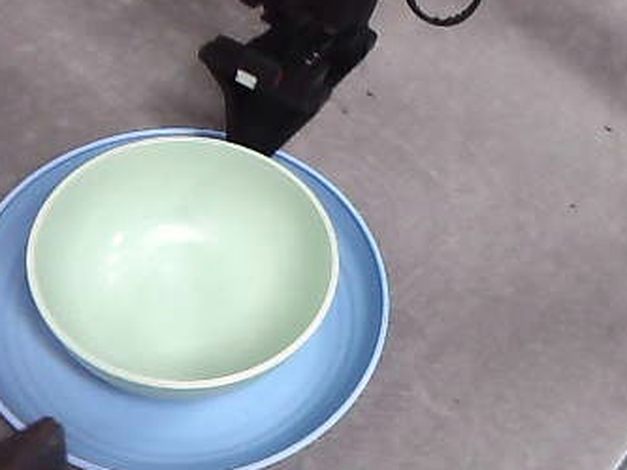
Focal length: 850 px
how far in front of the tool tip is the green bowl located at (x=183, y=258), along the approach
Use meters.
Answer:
0.308 meters
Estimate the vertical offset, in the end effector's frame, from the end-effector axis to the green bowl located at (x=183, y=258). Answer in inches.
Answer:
down by 3.8 inches
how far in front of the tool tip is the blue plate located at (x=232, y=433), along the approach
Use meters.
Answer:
0.231 meters
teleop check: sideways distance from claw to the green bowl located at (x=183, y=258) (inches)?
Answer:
left by 4.1 inches
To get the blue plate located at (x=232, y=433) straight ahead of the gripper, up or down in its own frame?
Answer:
down
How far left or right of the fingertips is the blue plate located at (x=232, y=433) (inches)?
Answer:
left by 2.8 inches
